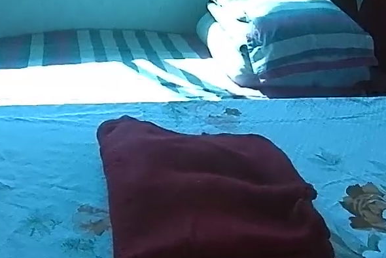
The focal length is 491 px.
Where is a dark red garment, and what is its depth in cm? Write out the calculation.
Location: (208, 204)
Endpoints: (108, 206), (307, 182)
Span in the image = √((307 − 108)² + (206 − 182)²) = 200 px
True span ≈ 21.7 cm
Distance = focal length × true span / span in the image = 491 × 21.7 / 200 = 53.3 cm
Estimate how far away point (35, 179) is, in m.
0.598
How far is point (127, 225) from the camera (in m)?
0.467
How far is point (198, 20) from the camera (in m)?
2.104
